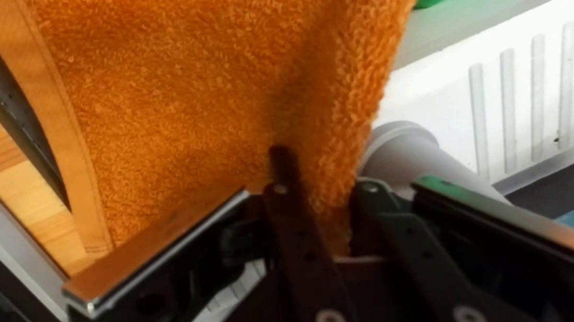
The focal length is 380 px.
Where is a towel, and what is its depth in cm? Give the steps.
Pixel: (217, 45)
Edge pixels: (29, 100), (379, 100)
Size in pixels = 379 - 29 = 350 px
True size ≈ 12.6 cm
Distance from the camera = focal length × true size / size in pixels = 380 × 12.6 / 350 = 13.7 cm
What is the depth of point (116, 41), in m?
0.14
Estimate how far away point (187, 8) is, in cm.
13.8
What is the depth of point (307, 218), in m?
0.10
